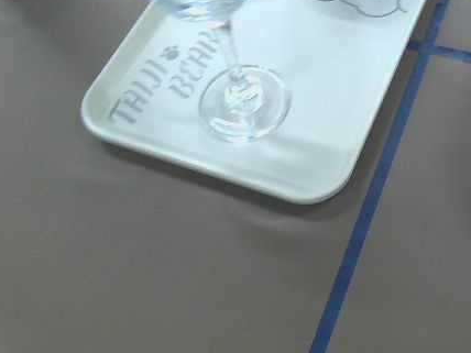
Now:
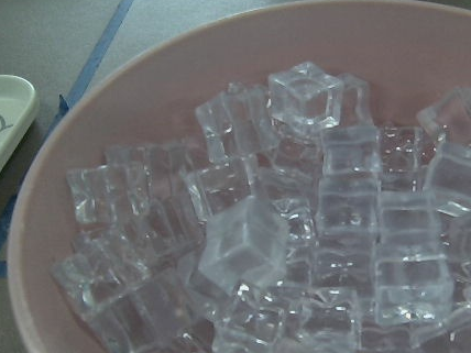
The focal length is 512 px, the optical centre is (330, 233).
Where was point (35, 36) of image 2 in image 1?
out of view
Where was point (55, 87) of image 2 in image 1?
out of view
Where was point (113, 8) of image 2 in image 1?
out of view
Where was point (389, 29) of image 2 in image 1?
out of view
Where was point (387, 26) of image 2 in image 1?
out of view
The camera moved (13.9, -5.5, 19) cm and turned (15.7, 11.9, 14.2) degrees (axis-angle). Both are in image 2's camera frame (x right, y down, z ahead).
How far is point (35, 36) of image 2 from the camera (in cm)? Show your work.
Same point in image 1: out of view, so can't triangulate
Estimated depth ≈ 39.4 cm
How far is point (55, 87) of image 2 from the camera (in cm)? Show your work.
Same point in image 1: out of view, so can't triangulate
Estimated depth ≈ 35.3 cm
